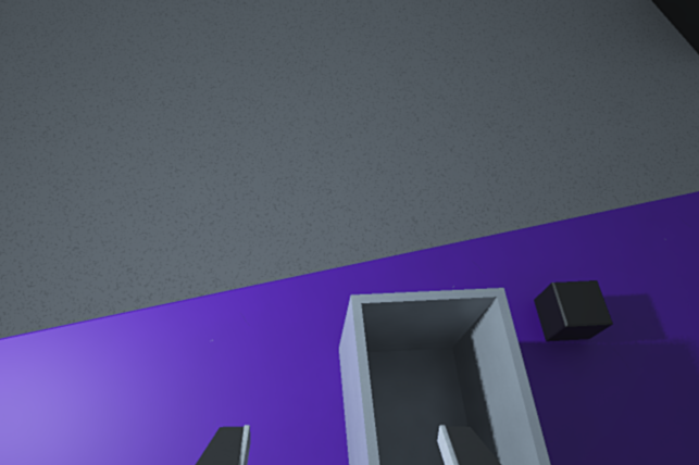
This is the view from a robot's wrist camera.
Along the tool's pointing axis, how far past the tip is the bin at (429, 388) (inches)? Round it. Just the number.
5
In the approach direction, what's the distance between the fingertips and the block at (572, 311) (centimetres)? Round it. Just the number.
15
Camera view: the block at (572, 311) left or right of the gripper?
right
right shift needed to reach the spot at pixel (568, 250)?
Yes
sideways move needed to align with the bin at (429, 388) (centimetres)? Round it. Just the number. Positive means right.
+6
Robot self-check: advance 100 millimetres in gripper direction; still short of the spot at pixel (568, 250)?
Yes
